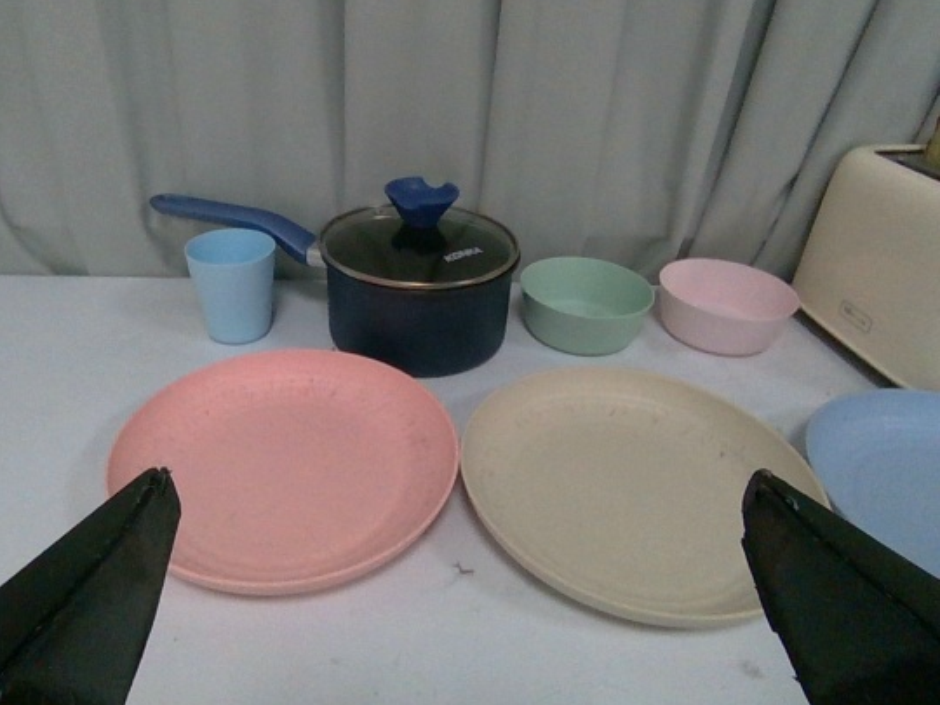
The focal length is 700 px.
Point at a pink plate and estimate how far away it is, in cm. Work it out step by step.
Position in the image: (310, 462)
Edges: (108, 472), (456, 472)
Apparent size = 456 - 108 = 348 px
Real size ≈ 22.1 cm
Distance from the camera = focal length × real size / apparent size = 700 × 22.1 / 348 = 44.5 cm
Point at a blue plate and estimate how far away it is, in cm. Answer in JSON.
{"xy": [872, 441], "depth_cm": 50.8}
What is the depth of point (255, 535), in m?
0.42
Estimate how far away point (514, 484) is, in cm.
45.7
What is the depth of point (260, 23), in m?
0.56
